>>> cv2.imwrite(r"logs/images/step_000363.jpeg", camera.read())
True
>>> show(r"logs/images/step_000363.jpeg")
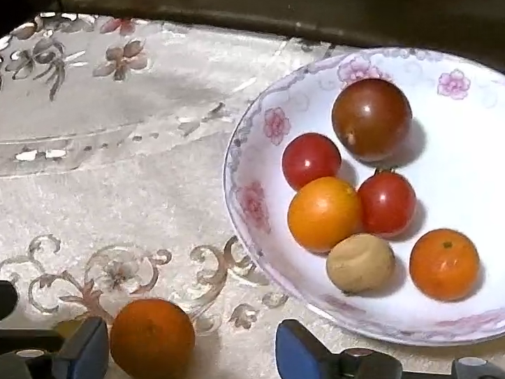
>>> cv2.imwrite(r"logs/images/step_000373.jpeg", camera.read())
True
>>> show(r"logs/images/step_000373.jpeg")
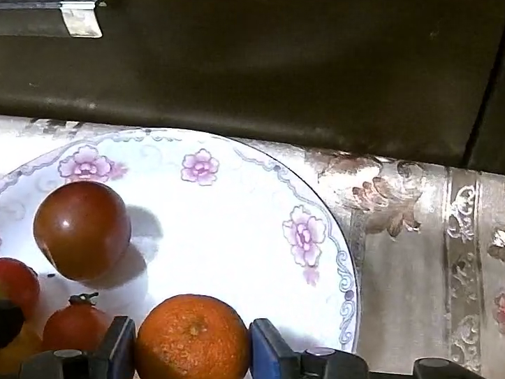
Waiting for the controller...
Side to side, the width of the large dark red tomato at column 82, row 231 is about 4 centimeters.
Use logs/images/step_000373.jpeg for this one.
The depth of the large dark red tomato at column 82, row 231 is 20 centimeters.
